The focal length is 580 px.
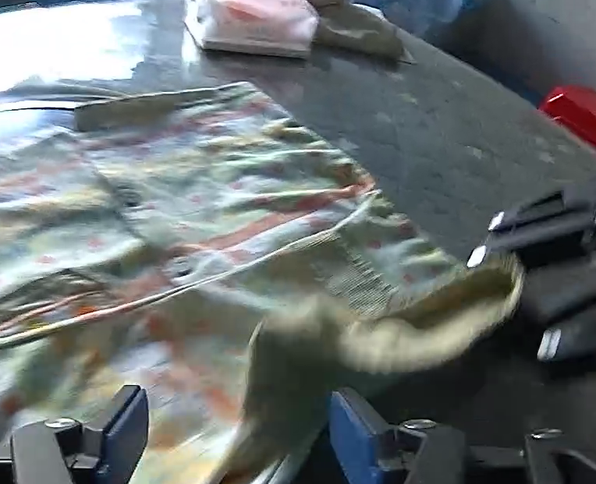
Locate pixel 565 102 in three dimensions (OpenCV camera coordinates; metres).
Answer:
(0.725, -0.374, 1.416)

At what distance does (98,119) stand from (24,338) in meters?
0.24

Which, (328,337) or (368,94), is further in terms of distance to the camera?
(368,94)

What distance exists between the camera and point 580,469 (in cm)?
8.1

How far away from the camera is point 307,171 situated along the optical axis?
0.43m

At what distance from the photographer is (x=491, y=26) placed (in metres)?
1.81

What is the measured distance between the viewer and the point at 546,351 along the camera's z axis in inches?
7.76

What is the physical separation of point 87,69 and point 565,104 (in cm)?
131.4

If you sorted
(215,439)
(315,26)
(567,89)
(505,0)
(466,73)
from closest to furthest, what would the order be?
(215,439), (315,26), (466,73), (567,89), (505,0)

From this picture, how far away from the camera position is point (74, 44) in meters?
0.54

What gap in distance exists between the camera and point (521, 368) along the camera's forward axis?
328 mm

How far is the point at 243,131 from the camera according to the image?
45.4 cm

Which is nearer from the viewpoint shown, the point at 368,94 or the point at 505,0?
the point at 368,94

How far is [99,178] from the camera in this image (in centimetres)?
37.2

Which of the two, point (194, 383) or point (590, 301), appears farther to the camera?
point (194, 383)

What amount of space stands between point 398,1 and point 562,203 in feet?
5.46

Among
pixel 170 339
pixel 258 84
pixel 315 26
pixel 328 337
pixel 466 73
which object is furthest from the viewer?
pixel 466 73

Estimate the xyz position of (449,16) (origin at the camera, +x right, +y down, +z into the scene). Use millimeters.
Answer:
(476, -690, 1655)

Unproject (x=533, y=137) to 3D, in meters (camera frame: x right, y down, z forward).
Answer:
(0.272, -0.120, 0.622)

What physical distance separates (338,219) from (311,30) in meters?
0.30

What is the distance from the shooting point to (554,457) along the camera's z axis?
0.278 ft

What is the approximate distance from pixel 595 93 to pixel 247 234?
5.180 feet

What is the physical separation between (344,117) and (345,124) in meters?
0.01
